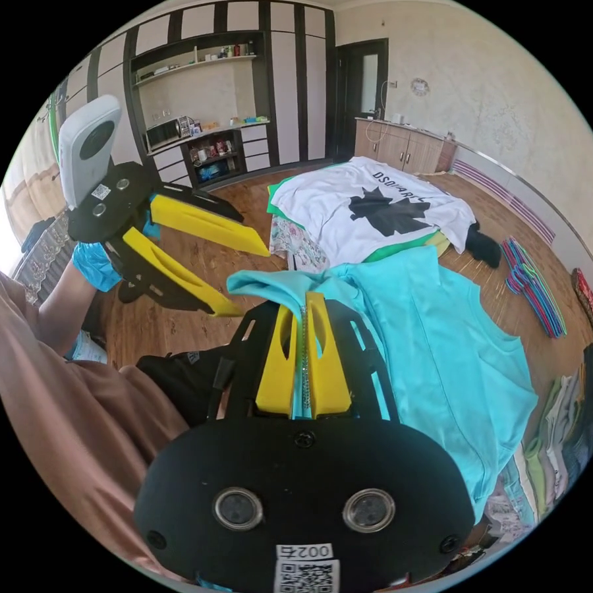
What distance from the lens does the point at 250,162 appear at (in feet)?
8.116

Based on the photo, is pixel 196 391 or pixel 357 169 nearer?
pixel 196 391

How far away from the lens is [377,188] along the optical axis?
0.641 metres

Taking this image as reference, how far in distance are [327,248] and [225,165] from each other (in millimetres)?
3054

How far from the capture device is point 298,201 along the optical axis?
0.643 meters

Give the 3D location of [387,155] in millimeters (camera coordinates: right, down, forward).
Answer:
(1106, -1742, 1691)

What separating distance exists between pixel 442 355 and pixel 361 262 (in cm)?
28.5

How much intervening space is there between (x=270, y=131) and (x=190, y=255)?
239.0cm

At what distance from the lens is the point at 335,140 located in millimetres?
2591

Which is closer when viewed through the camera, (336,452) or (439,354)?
(336,452)

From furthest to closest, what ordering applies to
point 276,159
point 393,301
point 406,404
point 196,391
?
point 276,159 > point 393,301 > point 406,404 > point 196,391

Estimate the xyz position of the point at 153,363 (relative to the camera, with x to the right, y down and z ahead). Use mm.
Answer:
(-218, 101, 220)

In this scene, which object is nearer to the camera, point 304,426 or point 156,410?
point 304,426

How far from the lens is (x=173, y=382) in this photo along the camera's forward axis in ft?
0.642

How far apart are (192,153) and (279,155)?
1.418 metres

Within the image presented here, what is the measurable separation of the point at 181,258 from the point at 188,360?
1.630 metres

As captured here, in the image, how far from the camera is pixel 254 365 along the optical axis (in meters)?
0.073

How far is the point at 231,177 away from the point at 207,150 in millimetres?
634

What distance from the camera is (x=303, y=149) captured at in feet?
8.670

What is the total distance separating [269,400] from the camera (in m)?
0.061

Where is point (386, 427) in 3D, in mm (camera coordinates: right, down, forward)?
(28, 41, 45)

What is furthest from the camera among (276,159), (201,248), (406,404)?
(276,159)

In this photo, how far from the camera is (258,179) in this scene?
2.591 metres
